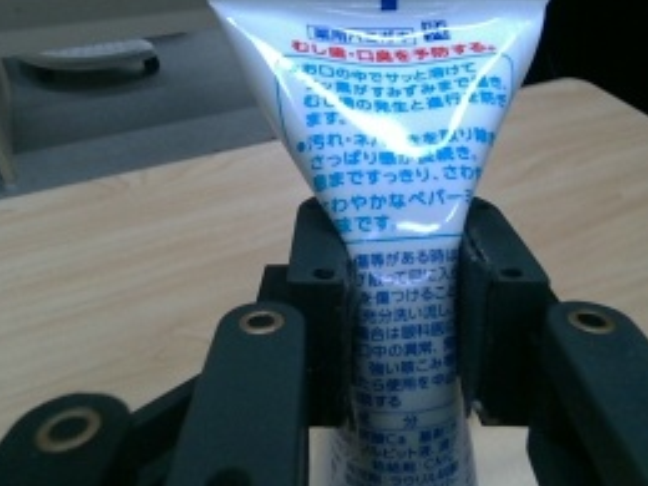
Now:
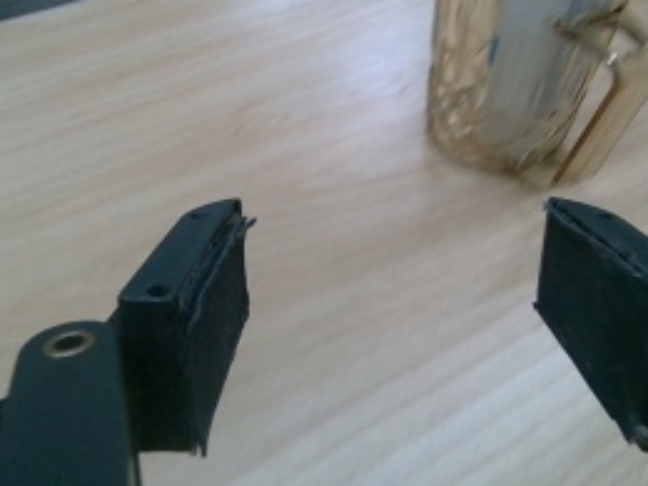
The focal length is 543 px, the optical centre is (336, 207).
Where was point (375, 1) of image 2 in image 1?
hidden
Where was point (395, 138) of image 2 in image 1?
hidden
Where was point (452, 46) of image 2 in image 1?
hidden
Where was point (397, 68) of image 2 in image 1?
hidden
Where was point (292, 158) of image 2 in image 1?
hidden
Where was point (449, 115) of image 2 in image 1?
hidden
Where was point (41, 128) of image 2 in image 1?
out of view
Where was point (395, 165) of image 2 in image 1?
hidden
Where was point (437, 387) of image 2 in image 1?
out of view
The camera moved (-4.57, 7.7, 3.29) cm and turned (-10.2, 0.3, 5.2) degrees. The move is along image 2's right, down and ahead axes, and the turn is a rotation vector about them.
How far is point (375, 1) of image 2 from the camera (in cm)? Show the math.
Match in image 1: hidden, so can't triangulate
Estimated depth ~ 37.0 cm
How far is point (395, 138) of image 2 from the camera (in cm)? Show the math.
Match in image 1: hidden, so can't triangulate
Estimated depth ~ 28.1 cm
